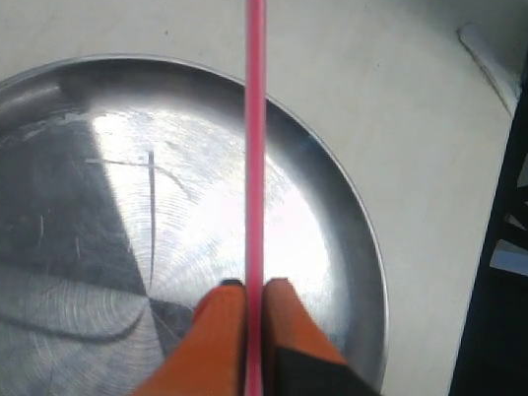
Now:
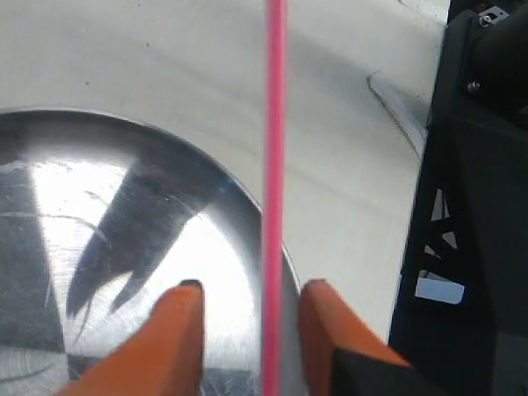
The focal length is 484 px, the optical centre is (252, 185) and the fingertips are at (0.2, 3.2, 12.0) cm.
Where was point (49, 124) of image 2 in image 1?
[130, 73]
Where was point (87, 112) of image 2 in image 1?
[165, 61]
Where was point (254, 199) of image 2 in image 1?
[336, 158]
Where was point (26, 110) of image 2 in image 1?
[107, 58]
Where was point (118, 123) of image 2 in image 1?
[195, 73]
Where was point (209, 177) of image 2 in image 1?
[289, 133]
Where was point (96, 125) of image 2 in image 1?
[174, 75]
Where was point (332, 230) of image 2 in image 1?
[414, 190]
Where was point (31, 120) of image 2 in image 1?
[112, 68]
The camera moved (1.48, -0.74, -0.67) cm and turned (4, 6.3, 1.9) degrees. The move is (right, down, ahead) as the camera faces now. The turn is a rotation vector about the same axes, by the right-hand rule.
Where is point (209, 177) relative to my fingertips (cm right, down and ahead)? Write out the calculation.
Match in image 1: (289, 133)
Lens distortion: small
Corrected for the turn = (289, 133) rotated by (-4, -6.3, -1.9) degrees = (234, 167)
Disparity in x = 234 - 209 = 25 px
Pixels from centre = 234 - 252 = -18 px
Depth = (focal length * move right - pixels from centre * move ahead) / disparity = (484 * 1.48 - (-18) * (-0.67)) / 25 = (716.32 - 12.06) / 25 = 704.26 / 25 = 28.2 cm
Right of the camera = (x - centre x) * depth / focal length = (209 - 252) * 28.2 / 484 = -2.5 cm
Down from the camera = (y - centre y) * depth / focal length = (177 - 185) * 28.2 / 484 = -0.5 cm
From the fingertips = (right, down, depth) - fingertips = (-2.5, -0.5, 28.2) - (0.2, 3.2, 12.0) = (-2.7, -3.7, 16.2) cm
Between the fingers? no
